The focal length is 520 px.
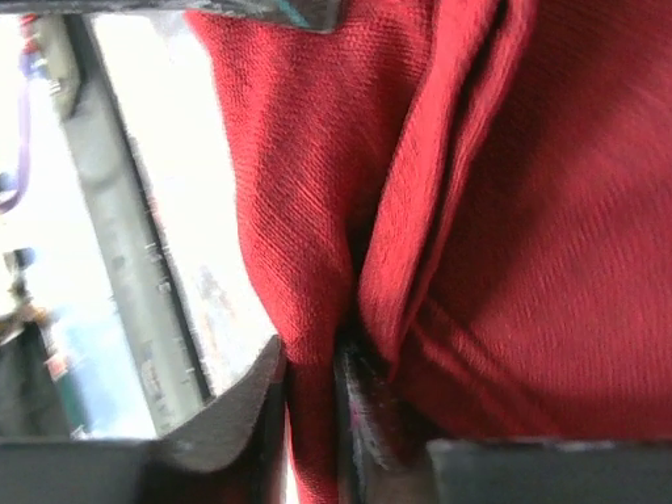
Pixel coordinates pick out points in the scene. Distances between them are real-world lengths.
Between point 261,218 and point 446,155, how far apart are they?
4.1 centimetres

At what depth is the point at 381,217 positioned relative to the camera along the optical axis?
0.109m

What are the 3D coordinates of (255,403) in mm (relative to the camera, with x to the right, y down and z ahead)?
(-15, 28, 93)

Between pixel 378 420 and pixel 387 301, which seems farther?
pixel 387 301

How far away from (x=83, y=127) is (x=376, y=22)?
28.3 cm

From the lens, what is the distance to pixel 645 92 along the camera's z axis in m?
0.081

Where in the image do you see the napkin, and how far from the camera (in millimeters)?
[532,223], 99 millimeters

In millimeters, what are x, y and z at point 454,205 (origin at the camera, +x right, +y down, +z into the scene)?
(23, -9, 100)

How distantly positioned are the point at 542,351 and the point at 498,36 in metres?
0.059

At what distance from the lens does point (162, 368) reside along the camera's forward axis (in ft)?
1.036

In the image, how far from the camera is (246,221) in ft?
0.372

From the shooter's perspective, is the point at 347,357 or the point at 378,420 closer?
the point at 378,420

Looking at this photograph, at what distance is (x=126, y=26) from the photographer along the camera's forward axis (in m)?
0.241

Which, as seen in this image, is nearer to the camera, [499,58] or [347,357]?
[499,58]

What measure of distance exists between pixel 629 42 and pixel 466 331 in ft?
0.196

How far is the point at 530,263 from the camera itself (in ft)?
0.328

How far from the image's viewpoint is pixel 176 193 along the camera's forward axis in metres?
0.239

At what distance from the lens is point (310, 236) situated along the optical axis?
0.110m
